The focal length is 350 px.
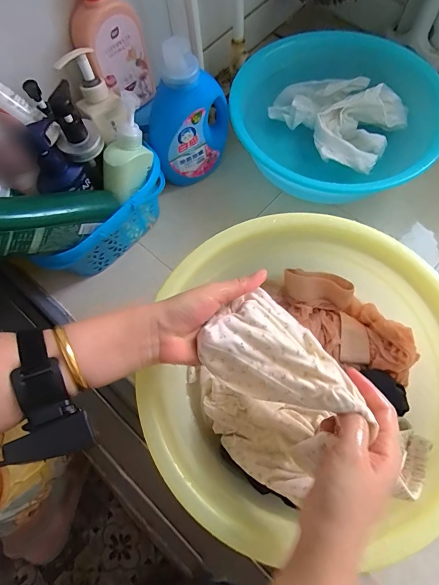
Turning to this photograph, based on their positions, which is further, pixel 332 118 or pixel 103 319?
pixel 332 118

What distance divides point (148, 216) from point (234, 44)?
38.7 cm

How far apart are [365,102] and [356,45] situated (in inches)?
4.13

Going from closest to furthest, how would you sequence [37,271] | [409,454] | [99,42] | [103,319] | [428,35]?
[103,319] < [409,454] < [99,42] < [37,271] < [428,35]

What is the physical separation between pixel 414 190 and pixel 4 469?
2.487 feet

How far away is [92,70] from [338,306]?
484 mm

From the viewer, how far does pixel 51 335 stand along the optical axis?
0.983ft

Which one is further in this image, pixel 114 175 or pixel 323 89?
pixel 323 89

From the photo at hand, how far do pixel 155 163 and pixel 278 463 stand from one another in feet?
1.498

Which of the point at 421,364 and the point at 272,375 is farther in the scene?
the point at 421,364

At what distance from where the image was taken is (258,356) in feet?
1.066

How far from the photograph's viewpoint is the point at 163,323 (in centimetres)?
31.7

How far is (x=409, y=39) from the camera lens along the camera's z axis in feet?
2.313

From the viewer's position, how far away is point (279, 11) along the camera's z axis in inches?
30.77

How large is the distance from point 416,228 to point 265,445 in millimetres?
470

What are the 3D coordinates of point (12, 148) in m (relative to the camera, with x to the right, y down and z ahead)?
(-0.277, -0.193, 0.462)

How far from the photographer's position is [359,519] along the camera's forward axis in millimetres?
243

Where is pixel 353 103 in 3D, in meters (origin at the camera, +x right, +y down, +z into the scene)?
(0.243, -0.341, 0.625)

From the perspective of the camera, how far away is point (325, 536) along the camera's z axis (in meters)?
0.240

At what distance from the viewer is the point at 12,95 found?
423 millimetres

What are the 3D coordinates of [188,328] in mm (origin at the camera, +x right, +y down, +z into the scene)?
(-29, 34, 325)

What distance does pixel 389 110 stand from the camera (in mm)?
627

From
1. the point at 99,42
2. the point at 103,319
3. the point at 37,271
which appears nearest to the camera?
the point at 103,319
